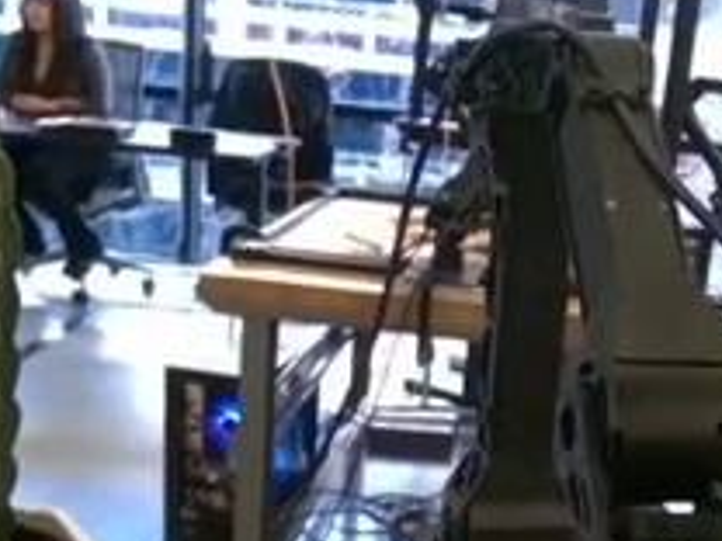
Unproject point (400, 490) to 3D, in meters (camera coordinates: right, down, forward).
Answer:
(0.099, 0.534, 2.704)

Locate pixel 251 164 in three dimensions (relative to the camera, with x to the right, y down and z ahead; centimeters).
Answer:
(-37.2, -36.7, 421.9)

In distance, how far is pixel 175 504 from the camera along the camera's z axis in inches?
99.80

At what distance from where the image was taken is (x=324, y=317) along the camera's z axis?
1.92m

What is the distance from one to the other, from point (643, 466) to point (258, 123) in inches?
161.34

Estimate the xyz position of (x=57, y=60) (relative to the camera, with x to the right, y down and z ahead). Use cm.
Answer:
(-106.9, -73.9, 439.4)

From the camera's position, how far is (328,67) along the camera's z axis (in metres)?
4.60

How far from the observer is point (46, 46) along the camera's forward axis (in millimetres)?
4384

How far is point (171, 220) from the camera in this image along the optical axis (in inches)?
177.49

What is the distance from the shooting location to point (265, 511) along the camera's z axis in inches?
85.67

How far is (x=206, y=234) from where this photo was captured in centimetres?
448.3

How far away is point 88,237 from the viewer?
4.40 meters

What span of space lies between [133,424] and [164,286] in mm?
1174

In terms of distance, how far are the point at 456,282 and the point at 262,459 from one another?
1.665ft

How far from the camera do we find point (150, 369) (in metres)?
3.97
